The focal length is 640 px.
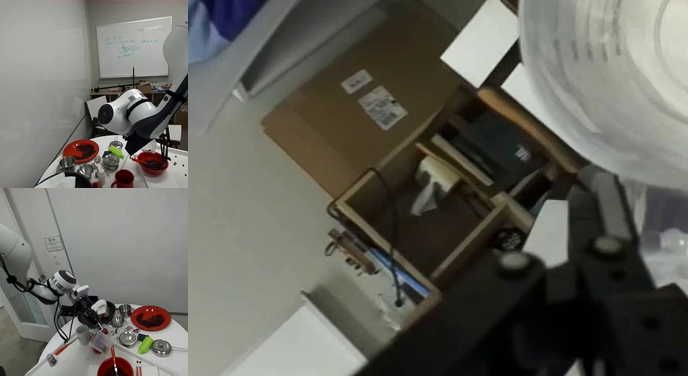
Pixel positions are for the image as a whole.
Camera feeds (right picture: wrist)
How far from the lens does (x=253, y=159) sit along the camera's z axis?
102.65 inches

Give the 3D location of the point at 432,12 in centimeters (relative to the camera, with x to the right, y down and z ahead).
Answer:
(-1.9, -71.2, 258.3)

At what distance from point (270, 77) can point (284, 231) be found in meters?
0.614

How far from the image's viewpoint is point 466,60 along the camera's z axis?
1.552 metres

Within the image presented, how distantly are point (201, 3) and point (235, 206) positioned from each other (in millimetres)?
1045

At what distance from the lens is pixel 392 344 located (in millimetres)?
105

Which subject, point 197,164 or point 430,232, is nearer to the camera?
point 430,232

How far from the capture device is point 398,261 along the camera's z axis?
73.29 inches

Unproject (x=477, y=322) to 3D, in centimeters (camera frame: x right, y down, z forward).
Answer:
(0.7, 2.2, 10.7)

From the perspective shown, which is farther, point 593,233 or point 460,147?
point 460,147

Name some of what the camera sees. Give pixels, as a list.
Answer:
- cup (617, 85)

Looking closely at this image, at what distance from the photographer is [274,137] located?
2518 mm

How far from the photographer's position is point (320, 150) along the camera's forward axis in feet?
7.885

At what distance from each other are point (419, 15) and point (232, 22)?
106.2 cm

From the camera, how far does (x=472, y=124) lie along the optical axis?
5.654 ft

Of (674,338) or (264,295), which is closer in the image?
(674,338)

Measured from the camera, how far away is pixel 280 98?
267.8 centimetres

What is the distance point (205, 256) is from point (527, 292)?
253.5cm
